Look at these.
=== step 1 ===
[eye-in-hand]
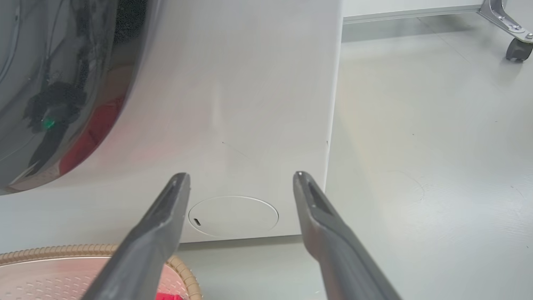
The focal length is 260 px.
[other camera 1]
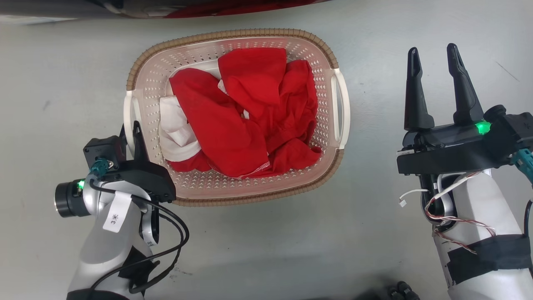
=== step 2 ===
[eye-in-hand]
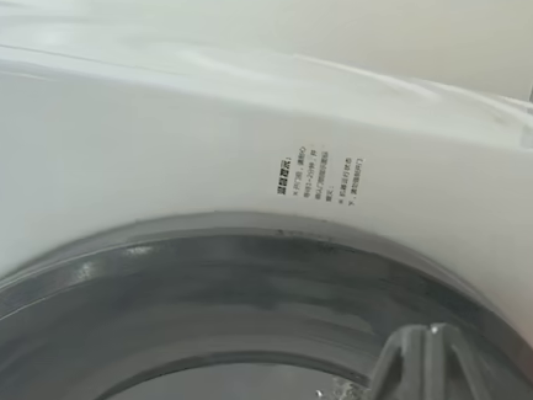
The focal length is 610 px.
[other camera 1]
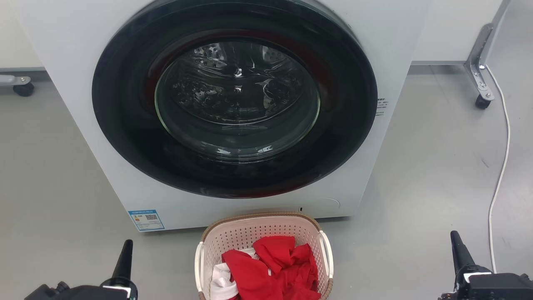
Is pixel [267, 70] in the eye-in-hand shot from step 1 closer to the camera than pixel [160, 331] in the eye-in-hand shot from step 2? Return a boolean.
True
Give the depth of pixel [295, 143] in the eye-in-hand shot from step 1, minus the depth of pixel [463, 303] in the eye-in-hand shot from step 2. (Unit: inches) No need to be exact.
-5
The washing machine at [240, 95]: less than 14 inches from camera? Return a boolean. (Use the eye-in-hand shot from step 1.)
True
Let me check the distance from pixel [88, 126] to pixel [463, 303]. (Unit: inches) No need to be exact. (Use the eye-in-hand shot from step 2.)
9
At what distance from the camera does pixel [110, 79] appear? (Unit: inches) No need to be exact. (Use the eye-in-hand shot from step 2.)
15
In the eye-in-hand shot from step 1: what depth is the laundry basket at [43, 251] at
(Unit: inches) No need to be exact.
10
